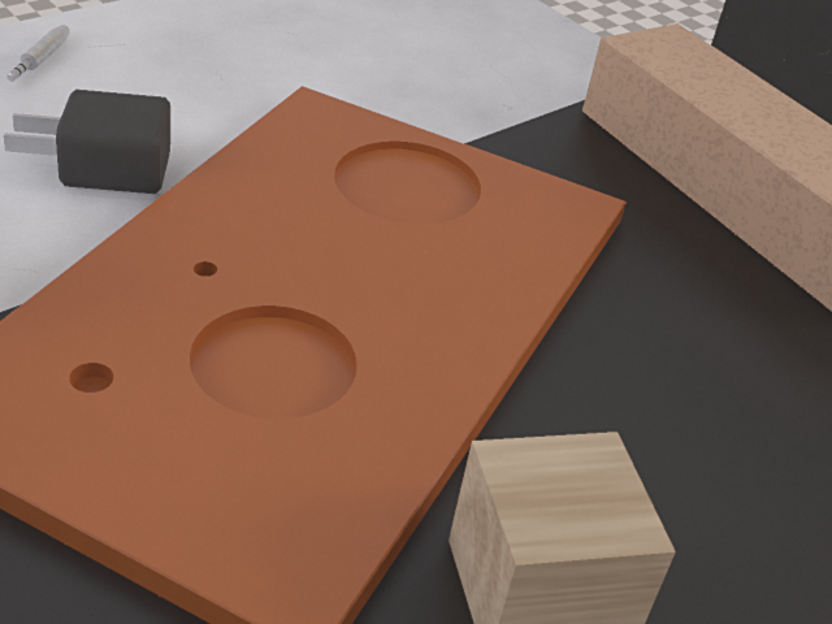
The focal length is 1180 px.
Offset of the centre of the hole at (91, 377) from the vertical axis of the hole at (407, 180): 13.9 cm
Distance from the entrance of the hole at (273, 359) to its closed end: 0.4 cm
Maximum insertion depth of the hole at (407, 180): 0.3 cm
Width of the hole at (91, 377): 1.2 cm
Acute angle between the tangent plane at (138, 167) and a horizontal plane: 90°
